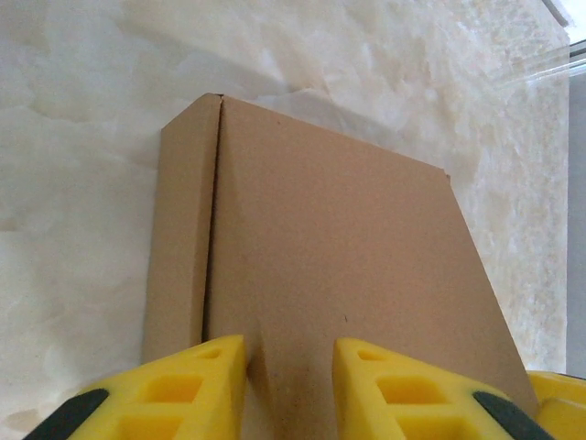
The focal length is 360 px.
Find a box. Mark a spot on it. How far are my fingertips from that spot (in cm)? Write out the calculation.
Where the fingertips would meet: at (290, 354), depth ≈ 9.4 cm
Box: at (302, 236), depth ≈ 11.6 cm
Forward = object depth - fingertip depth = 11.6 - 9.4 = 2.2 cm
Right of the fingertips ≈ 0.4 cm
Down from the fingertips ≈ -3.0 cm
Total distance = sqrt(forward^2 + right^2 + down^2) = sqrt(2.2^2 + 0.4^2 + (-3.0)^2) = 3.7 cm
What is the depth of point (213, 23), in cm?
17.5
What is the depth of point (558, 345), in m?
0.47
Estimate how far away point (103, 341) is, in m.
0.14
